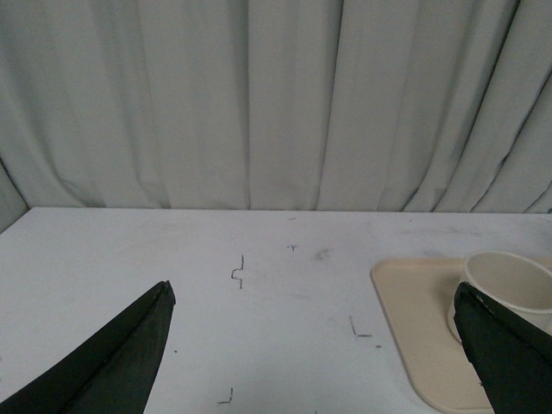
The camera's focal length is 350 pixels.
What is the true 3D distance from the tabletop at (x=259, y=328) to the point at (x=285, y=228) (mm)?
210
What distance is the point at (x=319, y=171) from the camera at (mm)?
565
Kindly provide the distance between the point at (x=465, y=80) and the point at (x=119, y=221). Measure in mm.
580
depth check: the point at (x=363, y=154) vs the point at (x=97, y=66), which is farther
point at (x=363, y=154)
